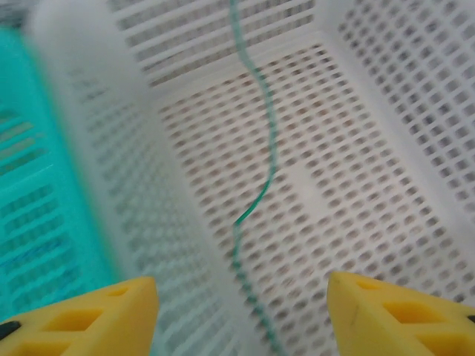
To place the teal basket at pixel x=53, y=256 at the white perforated plastic basket at pixel x=369, y=196, the robot would have to move it horizontally to the right in the image.
Along the image's vertical axis, the teal basket at pixel x=53, y=256 is displaced from the white perforated plastic basket at pixel x=369, y=196 in this direction: down.
